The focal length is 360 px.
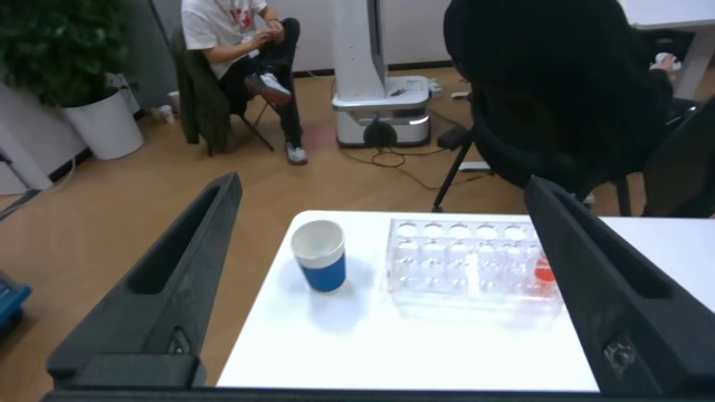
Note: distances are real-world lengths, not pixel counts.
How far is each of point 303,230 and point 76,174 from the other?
2706mm

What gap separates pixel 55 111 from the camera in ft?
7.924

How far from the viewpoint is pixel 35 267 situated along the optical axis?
5.825ft

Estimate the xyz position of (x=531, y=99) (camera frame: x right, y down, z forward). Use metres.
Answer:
(0.492, -0.273, 0.981)

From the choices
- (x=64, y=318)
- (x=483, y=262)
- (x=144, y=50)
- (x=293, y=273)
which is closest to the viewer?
(x=483, y=262)

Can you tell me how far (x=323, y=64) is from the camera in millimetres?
3434

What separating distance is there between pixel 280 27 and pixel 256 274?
1304mm

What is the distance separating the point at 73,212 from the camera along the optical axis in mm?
2124

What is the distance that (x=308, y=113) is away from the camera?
9.033ft

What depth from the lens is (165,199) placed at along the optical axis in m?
2.101

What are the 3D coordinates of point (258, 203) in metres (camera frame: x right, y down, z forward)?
(-0.498, 0.021, 1.942)

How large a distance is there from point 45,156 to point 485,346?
2964 mm

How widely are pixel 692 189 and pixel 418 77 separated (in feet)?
5.064

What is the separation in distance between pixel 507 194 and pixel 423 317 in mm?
1429

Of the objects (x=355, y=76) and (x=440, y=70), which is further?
(x=440, y=70)

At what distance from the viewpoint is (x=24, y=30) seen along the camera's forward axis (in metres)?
1.928

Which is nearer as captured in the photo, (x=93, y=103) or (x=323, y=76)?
(x=93, y=103)

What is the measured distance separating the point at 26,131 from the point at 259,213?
1708mm

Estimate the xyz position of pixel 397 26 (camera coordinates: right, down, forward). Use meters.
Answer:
(0.398, -1.512, 3.129)

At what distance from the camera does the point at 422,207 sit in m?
1.752

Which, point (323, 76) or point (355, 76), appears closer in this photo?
point (355, 76)

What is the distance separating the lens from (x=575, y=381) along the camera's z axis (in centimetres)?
39.9

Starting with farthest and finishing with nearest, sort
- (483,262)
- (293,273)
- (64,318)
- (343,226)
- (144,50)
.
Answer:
(144,50)
(64,318)
(343,226)
(293,273)
(483,262)
